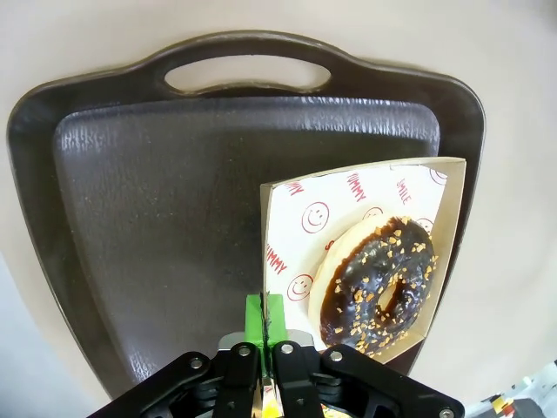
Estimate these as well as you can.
Which object lies further away from the lens, point (363, 13) or point (24, 293)?
point (24, 293)

Quick one: point (449, 143) or point (201, 404), which is farther out from the camera?
point (449, 143)

Is the dark plastic tray near (157, 218) nearer to the camera than point (543, 245), or the other way round?
the dark plastic tray near (157, 218)

How far does point (61, 105) lie from the point of view of this shot?
14.8 centimeters

Could you estimate how far point (490, 60) is from the camera?
17.4 centimeters

How far are point (363, 13) and the dark plastic tray near (157, 218) from each other?
18.3 centimeters

